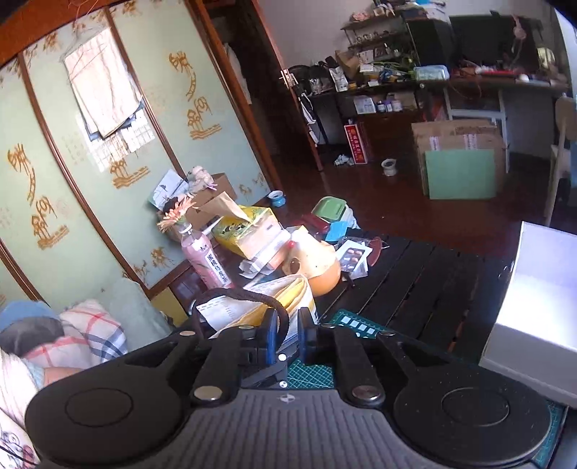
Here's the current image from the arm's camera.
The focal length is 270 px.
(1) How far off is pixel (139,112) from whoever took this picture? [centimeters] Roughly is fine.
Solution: Approximately 138 centimeters.
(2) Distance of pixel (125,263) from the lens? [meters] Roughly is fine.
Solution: 1.56 meters, roughly.
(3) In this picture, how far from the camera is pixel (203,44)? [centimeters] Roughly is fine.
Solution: Roughly 150 centimeters from the viewpoint.
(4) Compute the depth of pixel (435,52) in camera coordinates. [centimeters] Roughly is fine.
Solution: 108 centimeters, roughly.
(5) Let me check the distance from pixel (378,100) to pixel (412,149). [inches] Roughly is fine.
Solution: Looks like 18 inches.
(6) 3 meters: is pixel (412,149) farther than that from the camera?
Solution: no
